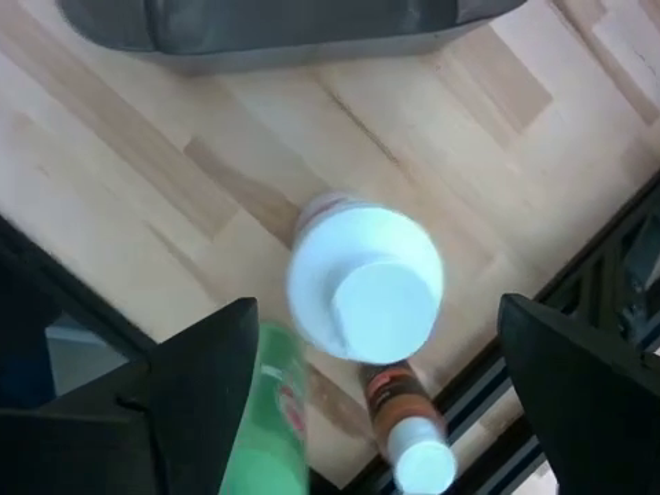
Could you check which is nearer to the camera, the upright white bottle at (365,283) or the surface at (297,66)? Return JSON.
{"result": "upright white bottle at (365,283)"}
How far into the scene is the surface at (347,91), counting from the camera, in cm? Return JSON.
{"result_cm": 26.0}
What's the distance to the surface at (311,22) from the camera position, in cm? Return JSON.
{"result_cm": 25.3}
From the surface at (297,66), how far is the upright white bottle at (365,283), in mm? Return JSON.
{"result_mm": 186}
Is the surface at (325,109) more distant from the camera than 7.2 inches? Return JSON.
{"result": true}
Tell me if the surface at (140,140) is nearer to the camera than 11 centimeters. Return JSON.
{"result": false}
